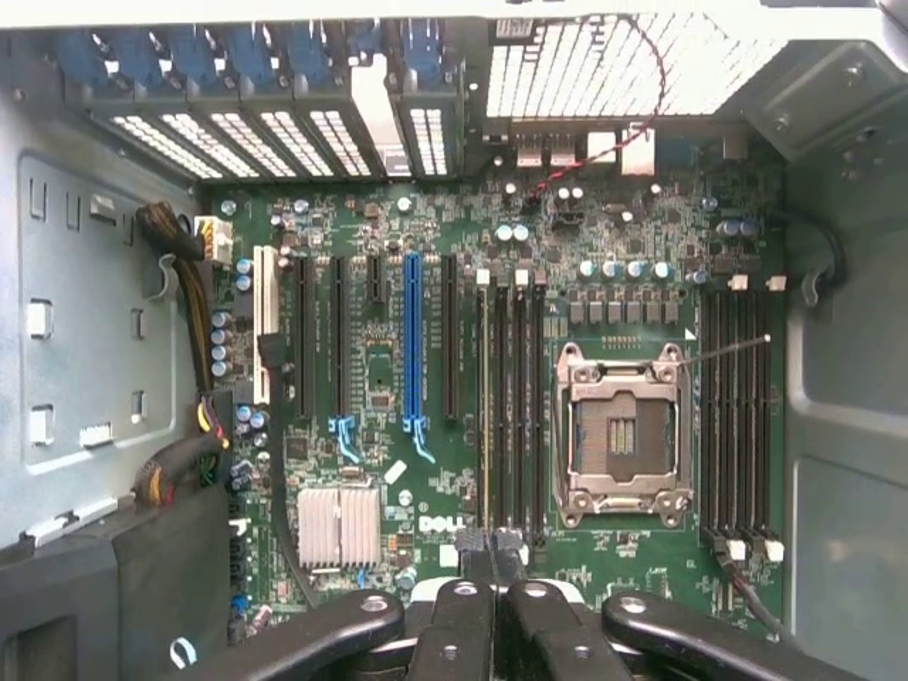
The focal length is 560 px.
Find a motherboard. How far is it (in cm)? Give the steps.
Position in the image: (500, 334)
Edge pixels: (220, 385), (782, 385)
Apparent size = 782 − 220 = 562 px
True size ≈ 31.6 cm
Distance = focal length × true size / apparent size = 560 × 31.6 / 562 = 31.5 cm
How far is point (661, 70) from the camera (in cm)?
21.1
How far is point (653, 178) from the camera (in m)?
0.311
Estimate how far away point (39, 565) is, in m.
0.183
